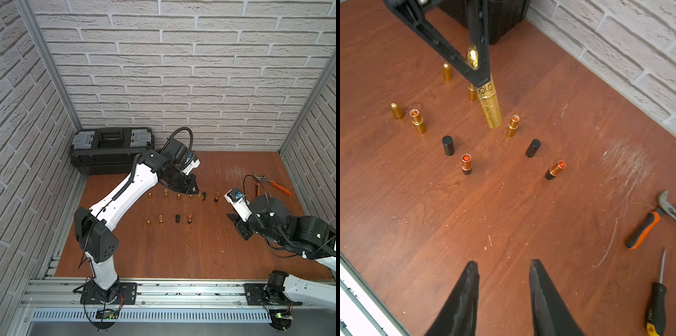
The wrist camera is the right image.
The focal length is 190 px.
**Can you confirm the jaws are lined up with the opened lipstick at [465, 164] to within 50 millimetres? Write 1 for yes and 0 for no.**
0

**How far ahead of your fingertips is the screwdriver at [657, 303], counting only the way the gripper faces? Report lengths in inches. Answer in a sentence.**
The along-axis distance from the fingertips to the screwdriver at [657, 303] works out to 5.8 inches.

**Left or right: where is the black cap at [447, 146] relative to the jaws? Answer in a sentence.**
To grasp the black cap at [447, 146], the jaws have to slide left.

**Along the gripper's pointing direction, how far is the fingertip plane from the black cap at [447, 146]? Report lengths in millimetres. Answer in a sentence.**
The remaining forward travel before the fingers are even with the black cap at [447, 146] is 276 millimetres.

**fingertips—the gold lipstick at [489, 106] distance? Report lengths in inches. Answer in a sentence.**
The gold lipstick at [489, 106] sits 5.5 inches from the gripper's fingertips.

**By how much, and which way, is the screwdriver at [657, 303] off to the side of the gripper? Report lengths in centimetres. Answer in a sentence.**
In the left-right direction, the screwdriver at [657, 303] is displaced from the claw by 27.9 centimetres right.

